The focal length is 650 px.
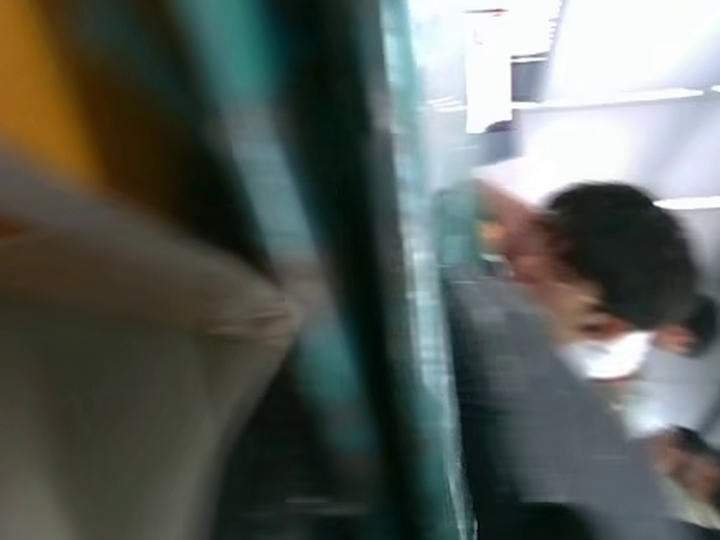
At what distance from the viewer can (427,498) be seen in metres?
0.066

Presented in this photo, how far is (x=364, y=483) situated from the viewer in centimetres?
6.5

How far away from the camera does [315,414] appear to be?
6.4 centimetres

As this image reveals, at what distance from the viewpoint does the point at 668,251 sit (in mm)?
907

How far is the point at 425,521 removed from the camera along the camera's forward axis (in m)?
0.067

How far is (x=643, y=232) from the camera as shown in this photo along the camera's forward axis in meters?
0.906

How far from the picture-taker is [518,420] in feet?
0.209

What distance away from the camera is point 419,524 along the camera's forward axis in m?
0.069
